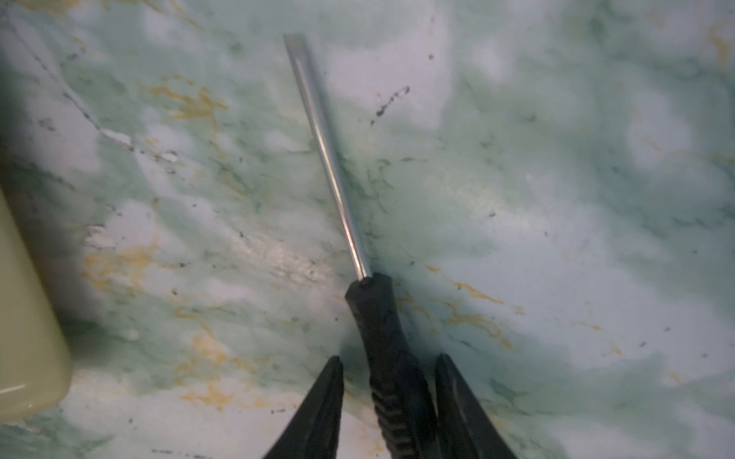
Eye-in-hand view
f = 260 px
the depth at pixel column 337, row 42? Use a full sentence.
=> Looking through the camera, pixel column 337, row 42 is about 3.0 in away.
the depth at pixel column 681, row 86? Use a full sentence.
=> Looking through the camera, pixel column 681, row 86 is about 3.0 in away.
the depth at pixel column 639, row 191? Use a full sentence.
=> Looking through the camera, pixel column 639, row 191 is about 3.3 in away.
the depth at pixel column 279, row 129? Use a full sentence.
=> Looking through the camera, pixel column 279, row 129 is about 3.3 in away.
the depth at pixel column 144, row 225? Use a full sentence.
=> Looking through the camera, pixel column 144, row 225 is about 3.6 in away.
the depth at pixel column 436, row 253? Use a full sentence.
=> Looking through the camera, pixel column 436, row 253 is about 3.5 in away.
